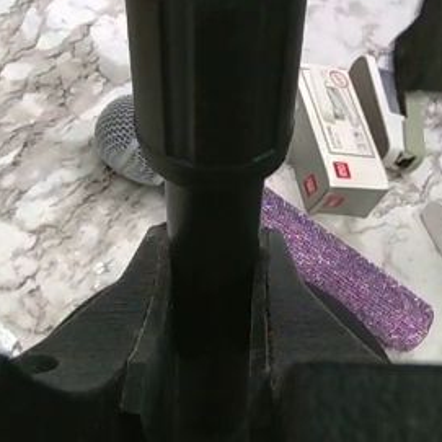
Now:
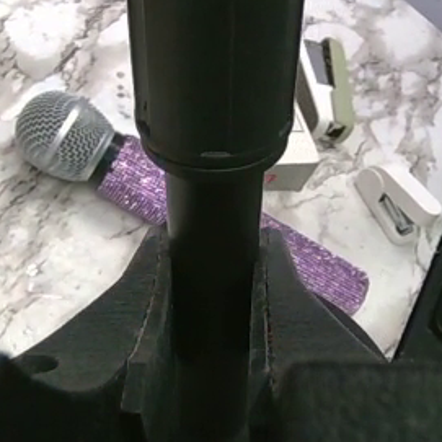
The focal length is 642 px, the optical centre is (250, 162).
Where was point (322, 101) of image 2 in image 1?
[393, 130]
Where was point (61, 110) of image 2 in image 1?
hidden
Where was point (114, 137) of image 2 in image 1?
hidden
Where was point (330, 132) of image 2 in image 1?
[399, 162]
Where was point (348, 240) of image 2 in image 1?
[411, 272]
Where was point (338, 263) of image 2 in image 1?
[403, 292]
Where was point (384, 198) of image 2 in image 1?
out of view
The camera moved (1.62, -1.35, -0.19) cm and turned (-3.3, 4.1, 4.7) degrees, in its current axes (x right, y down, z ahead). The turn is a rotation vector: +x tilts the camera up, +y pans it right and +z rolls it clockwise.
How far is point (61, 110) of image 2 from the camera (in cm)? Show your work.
Same point in image 1: hidden, so can't triangulate
Depth by eye: about 36.0 cm
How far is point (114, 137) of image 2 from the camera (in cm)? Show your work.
Same point in image 1: hidden, so can't triangulate
Depth by eye: about 37.7 cm
